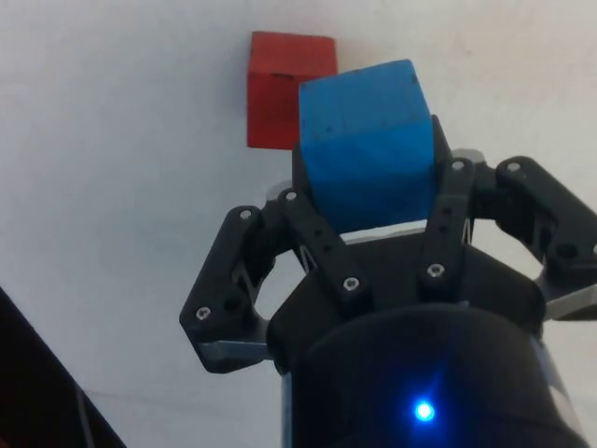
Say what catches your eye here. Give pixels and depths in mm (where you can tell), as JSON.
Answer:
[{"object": "blue cube", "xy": [368, 140]}, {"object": "red cube", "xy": [280, 89], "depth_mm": 305}]

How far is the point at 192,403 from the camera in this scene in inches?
24.80

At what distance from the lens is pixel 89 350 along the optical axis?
0.56 m

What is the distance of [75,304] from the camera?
51.6 cm

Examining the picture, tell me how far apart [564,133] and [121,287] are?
0.37m

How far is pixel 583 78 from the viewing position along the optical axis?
35.2 centimetres

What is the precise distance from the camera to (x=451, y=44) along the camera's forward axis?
1.113ft

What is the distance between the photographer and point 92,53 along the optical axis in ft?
1.14

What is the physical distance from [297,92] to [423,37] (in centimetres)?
9.0

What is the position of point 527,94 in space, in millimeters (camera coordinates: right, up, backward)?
(143, 88, -361)

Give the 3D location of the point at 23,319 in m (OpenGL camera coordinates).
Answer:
(-0.257, -0.080, -0.532)

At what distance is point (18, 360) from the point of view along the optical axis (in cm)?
58.0

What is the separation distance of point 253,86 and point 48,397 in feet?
1.60

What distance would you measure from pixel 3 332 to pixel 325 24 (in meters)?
0.42

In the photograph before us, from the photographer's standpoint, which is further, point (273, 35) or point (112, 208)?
point (112, 208)

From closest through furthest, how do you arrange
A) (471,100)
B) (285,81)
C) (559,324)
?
(285,81) → (471,100) → (559,324)

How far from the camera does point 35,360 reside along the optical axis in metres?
0.58

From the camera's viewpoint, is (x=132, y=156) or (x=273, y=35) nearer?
(x=273, y=35)
